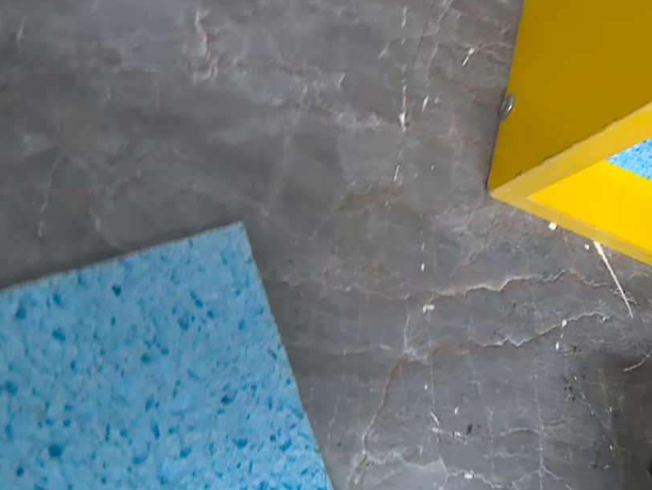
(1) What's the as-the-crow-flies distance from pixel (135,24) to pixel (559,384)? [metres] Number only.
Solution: 0.193
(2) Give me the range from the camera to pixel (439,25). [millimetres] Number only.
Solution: 219
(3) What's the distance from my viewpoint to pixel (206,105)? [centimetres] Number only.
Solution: 19.4
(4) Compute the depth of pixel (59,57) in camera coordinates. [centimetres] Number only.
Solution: 18.8
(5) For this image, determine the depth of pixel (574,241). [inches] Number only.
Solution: 8.5
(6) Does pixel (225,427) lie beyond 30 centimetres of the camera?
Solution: no
